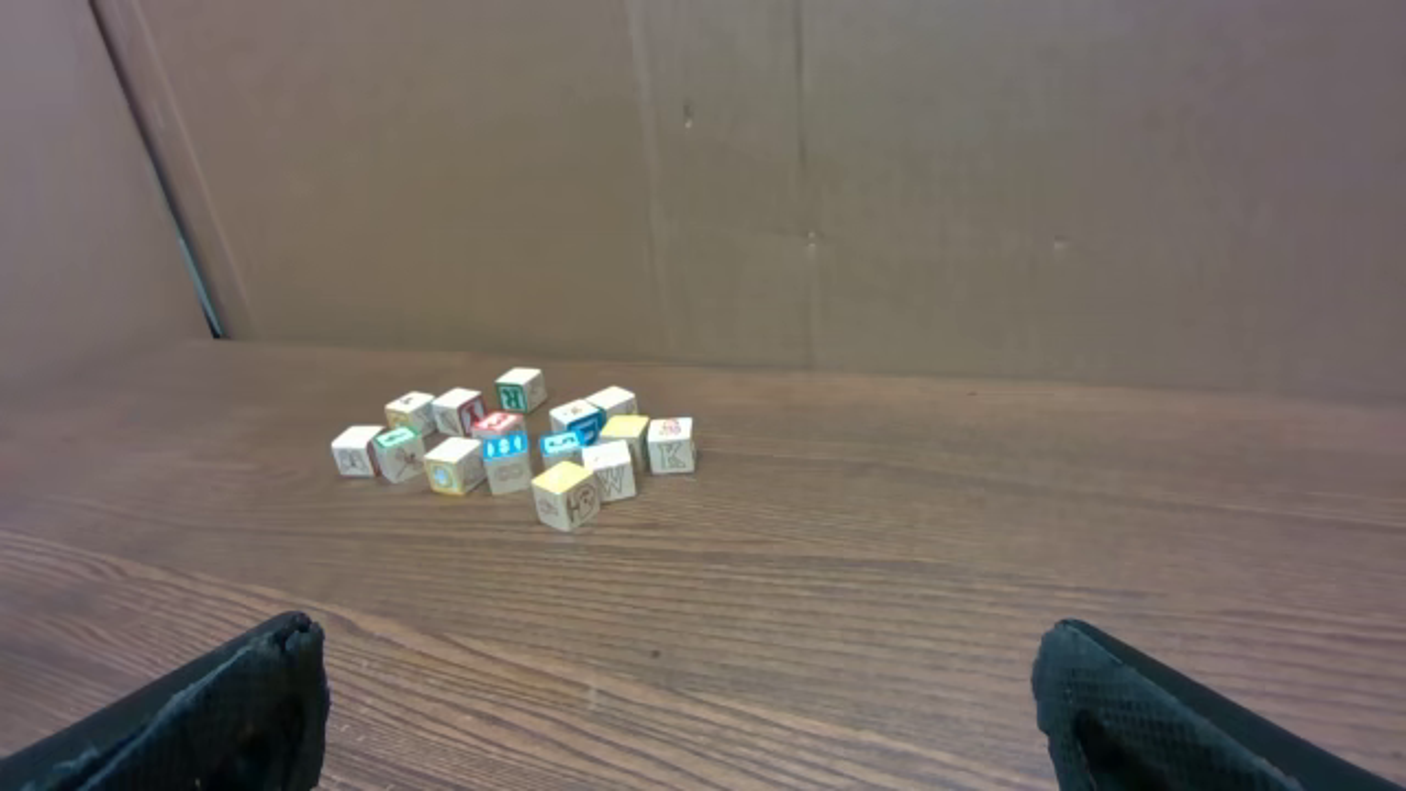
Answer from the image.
What's the grasp width for the yellow-faced cube seen at <455, 460>, in m? Roughly 0.040 meters
Does the small cube seen at <563, 486> measure wider than 0.06 meters across? Reply YES or NO. NO
Find the depth of the small cube seen at <563, 486>. Answer in m. Roughly 0.452 meters
